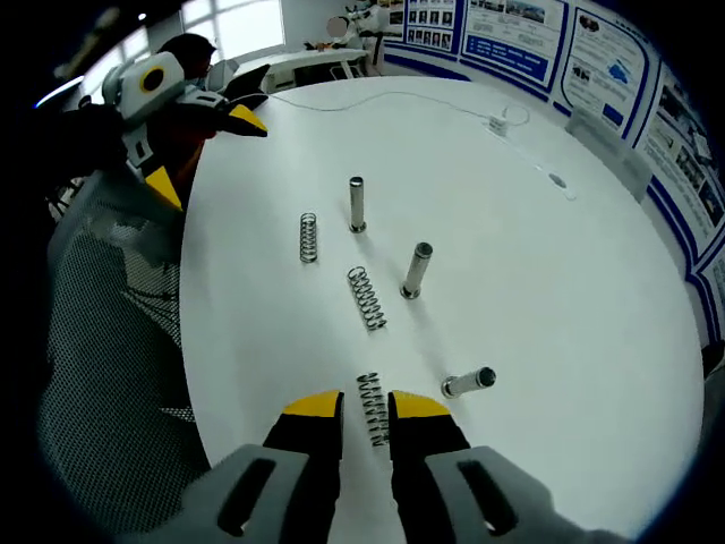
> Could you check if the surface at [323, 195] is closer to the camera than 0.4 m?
Yes
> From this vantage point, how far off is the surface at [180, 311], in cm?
It's 18.3 cm away.
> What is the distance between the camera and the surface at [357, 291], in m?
Estimated at 0.196 m.
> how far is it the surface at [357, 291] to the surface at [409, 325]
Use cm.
Roughly 5.0 cm.
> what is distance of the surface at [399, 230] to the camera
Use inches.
9.0 in from the camera.
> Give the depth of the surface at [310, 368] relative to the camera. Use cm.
Somewhere near 16.4 cm.
